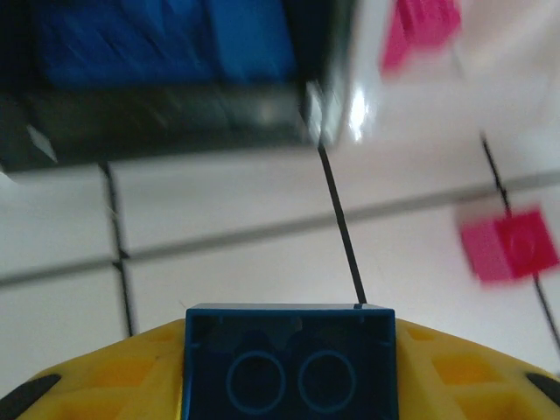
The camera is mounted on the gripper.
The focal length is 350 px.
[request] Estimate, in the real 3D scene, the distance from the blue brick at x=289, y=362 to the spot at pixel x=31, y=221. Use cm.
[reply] 12.3 centimetres
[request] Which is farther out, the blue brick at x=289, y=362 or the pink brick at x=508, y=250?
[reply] the pink brick
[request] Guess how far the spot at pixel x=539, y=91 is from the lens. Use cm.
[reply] 15.9 centimetres
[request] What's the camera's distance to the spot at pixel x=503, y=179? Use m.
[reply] 0.194 metres
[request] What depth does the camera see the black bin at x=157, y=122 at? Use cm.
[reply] 12.0 centimetres
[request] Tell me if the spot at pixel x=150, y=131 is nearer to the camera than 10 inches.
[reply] yes
